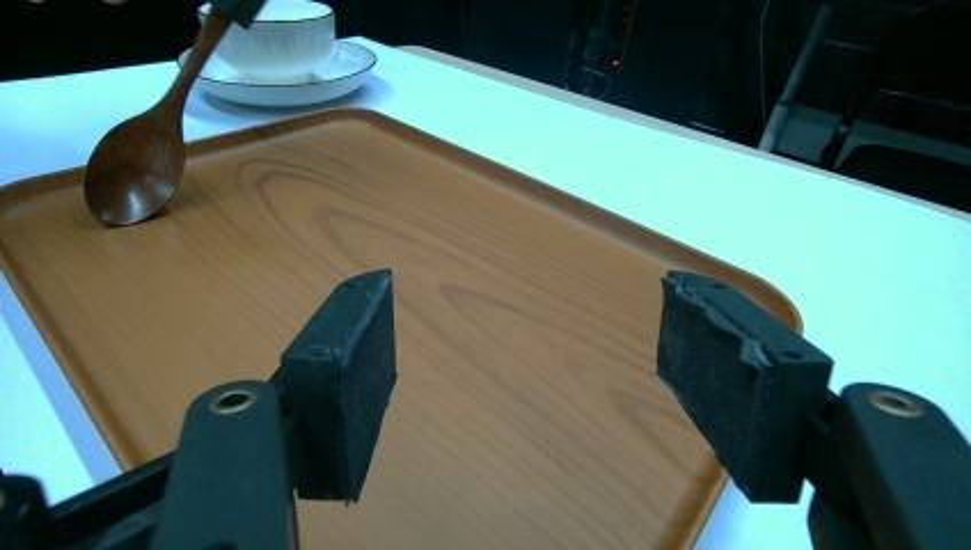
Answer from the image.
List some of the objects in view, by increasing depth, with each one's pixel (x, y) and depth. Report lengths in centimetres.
1. brown wooden tray: [530, 406], 20.1 cm
2. white cup: [287, 40], 42.3 cm
3. white saucer: [349, 65], 49.4 cm

